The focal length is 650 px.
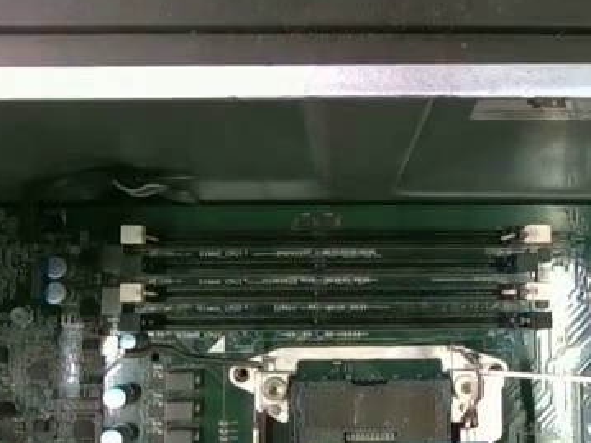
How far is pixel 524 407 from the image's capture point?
23.1cm

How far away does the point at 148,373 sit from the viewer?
9.53 inches

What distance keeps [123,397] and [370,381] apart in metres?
0.09

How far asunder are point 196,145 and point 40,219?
0.325ft

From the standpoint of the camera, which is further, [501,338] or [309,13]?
[501,338]

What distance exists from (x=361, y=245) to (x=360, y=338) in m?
0.04

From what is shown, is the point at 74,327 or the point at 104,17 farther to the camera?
the point at 74,327

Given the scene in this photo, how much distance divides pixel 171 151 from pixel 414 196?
0.303 feet

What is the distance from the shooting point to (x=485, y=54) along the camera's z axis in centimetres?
9.7

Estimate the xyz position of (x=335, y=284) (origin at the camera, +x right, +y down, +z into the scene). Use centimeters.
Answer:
(1.5, 2.4, 24.0)

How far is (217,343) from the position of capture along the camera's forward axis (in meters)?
0.24

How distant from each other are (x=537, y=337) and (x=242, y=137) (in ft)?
0.45

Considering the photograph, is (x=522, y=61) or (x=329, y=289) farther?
(x=329, y=289)

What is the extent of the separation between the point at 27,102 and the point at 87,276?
155 millimetres

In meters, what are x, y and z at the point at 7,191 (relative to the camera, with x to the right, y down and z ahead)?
(-0.097, -0.010, 0.229)

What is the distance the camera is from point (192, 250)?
245 mm

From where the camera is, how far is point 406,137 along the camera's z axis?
0.16 metres

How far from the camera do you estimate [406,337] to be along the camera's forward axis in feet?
0.78

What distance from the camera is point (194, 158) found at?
0.20 m

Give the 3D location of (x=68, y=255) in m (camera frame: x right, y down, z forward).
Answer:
(-0.085, 0.013, 0.251)

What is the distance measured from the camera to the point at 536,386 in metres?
0.23
